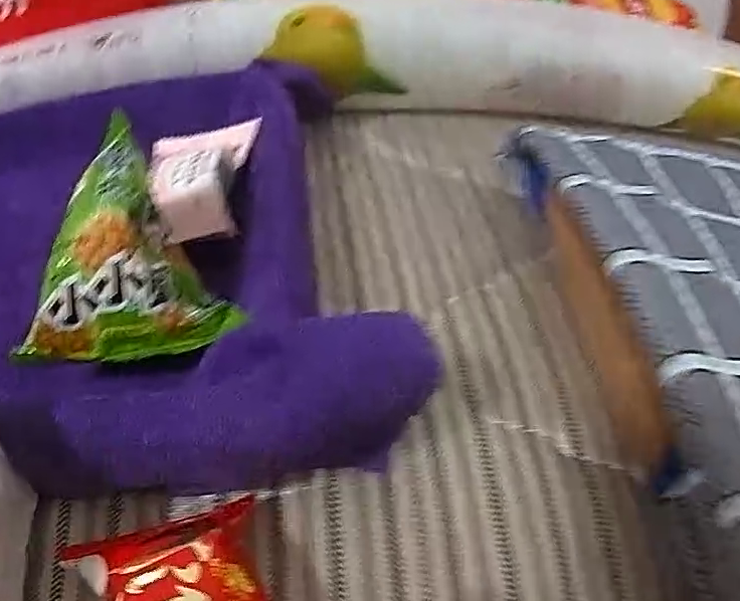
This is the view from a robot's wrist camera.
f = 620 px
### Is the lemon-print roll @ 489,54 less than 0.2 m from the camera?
no

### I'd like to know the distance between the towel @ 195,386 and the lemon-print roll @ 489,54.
Roughly 0.244 m.

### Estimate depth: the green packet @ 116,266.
About 0.168 m.

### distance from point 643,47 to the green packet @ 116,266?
Looks like 0.303 m.

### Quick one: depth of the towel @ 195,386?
It's 0.148 m away.

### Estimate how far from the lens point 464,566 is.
0.155 m from the camera.

